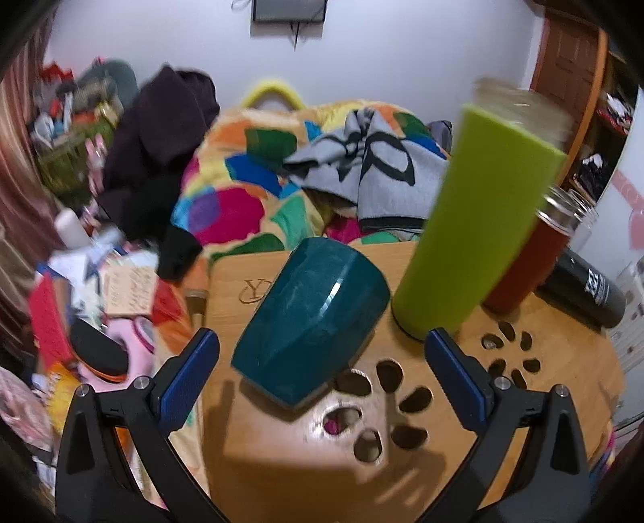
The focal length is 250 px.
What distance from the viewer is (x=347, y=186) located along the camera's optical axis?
16.15 inches

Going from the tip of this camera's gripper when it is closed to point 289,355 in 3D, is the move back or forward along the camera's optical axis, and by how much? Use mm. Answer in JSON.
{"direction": "back", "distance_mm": 20}

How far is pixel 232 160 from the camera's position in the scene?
1.674 feet

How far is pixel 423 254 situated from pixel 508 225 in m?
0.06

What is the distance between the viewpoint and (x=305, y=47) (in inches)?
41.84

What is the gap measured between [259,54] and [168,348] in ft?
5.06

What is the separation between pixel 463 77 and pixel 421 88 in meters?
0.42

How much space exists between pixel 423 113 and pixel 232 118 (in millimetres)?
1544

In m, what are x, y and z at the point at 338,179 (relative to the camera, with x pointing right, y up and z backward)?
(0.027, 0.141, -0.415)

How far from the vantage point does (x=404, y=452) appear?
117 mm

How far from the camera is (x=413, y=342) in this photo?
0.577 ft

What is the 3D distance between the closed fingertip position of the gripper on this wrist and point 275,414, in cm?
7.1

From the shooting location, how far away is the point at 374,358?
0.547 ft

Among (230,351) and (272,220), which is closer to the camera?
(230,351)

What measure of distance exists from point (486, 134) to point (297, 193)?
377 millimetres

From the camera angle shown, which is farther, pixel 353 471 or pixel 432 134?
pixel 432 134

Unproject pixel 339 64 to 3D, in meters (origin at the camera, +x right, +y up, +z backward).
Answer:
(0.104, 1.219, -1.182)

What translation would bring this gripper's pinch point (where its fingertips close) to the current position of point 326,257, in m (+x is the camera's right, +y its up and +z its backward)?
(0.002, 0.036, -0.002)

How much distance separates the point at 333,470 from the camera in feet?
0.36

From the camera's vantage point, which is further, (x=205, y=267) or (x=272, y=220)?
(x=272, y=220)

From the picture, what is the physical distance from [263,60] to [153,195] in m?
1.22

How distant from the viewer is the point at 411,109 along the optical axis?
1490 millimetres

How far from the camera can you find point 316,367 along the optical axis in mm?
114

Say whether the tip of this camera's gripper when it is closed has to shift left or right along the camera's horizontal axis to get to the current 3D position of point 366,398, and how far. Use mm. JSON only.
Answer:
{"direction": "right", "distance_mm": 29}

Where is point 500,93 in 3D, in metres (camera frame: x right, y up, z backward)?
(0.076, 0.071, -0.066)

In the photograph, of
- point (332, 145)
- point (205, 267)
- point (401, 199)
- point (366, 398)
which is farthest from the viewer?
point (332, 145)

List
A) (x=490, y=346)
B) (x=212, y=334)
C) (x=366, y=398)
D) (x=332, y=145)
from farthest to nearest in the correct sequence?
(x=332, y=145)
(x=490, y=346)
(x=366, y=398)
(x=212, y=334)
